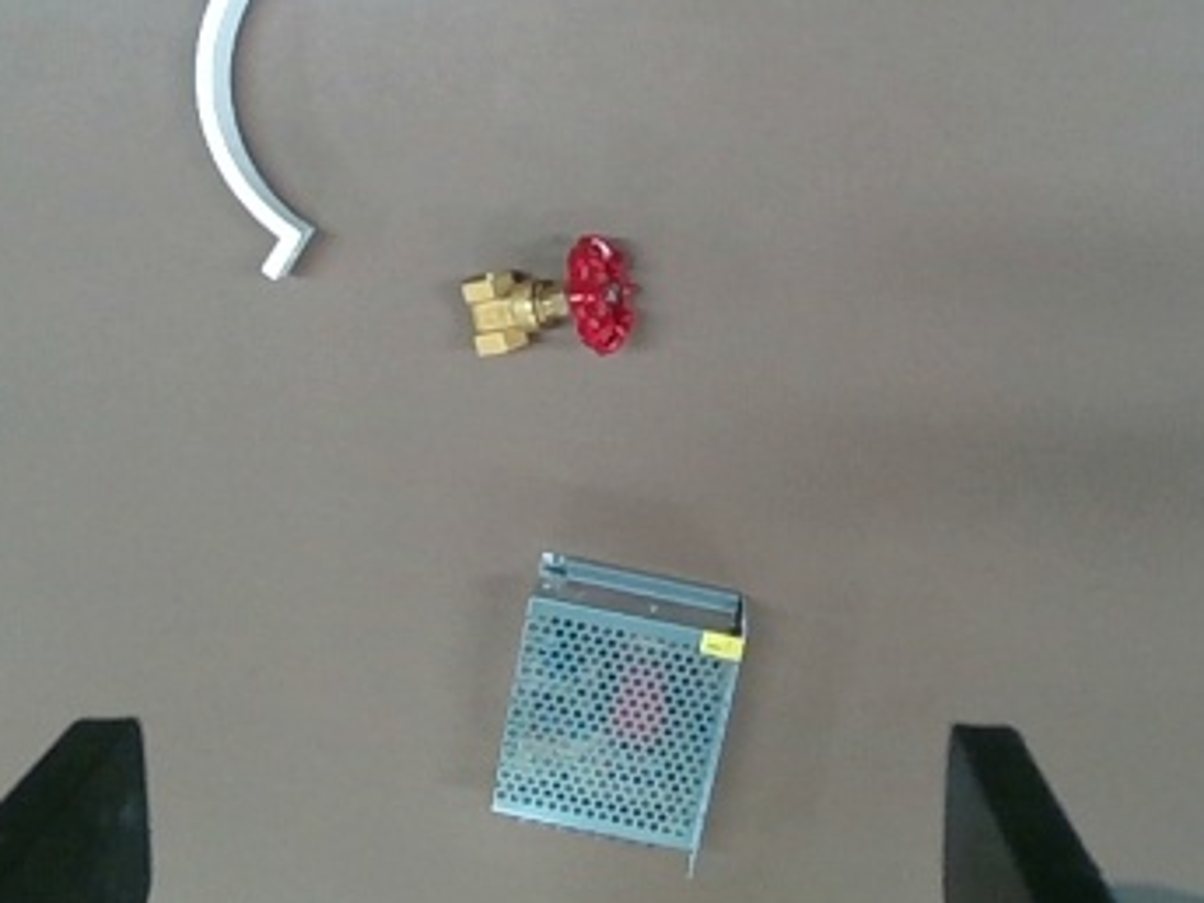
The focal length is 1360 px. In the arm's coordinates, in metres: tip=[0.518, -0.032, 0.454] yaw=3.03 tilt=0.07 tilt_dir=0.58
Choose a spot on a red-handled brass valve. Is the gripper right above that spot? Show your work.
Red-handled brass valve: pixel (516, 306)
Going straight down, the gripper lands at: (664, 289)
Offset right in the picture: about -0.065 m
Offset up in the picture: about -0.003 m
Picture right, in the arm's axes = (cos(yaw), sin(yaw)) = (cos(3.03), sin(3.03)) = (-0.994, 0.111)
Picture up, in the arm's axes = (-sin(yaw), cos(yaw)) = (-0.111, -0.994)
Move = offset right * picture right + offset up * picture up = -0.065 * (-0.994, 0.111) + (-0.003) * (-0.111, -0.994) = (0.065, -0.004) m
New position = tip + move = (0.518, -0.032) + (0.065, -0.004) = (0.583, -0.036) m
Length of the move = sqrt(0.065^2 + (-0.004)^2) = 0.065 m
Lined up (within 0.02 m)? 0.065 >= 0.02, so no
